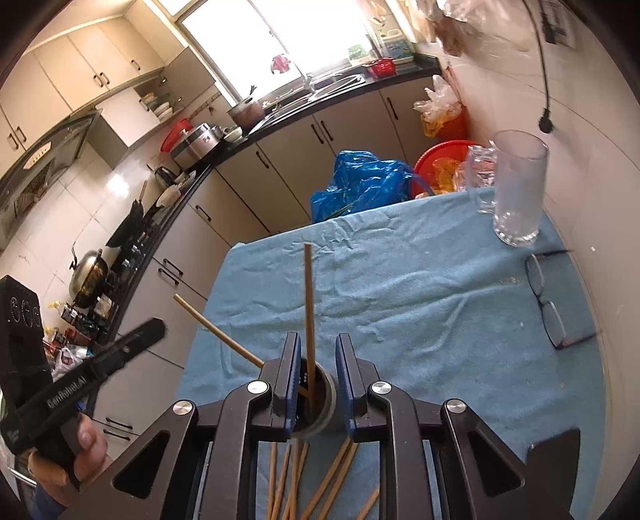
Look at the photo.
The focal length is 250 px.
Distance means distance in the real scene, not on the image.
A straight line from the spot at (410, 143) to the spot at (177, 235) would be 129.3 centimeters long.
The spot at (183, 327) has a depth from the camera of 104.1 centimeters.
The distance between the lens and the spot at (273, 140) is 119.2 centimeters.
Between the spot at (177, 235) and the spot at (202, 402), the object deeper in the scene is the spot at (177, 235).
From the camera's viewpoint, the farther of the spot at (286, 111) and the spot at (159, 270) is the spot at (286, 111).
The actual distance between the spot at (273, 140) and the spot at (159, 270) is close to 89.8 centimeters.
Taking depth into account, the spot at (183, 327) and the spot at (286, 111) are 131.8 centimeters apart.
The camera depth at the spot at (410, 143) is 109.3 centimeters.
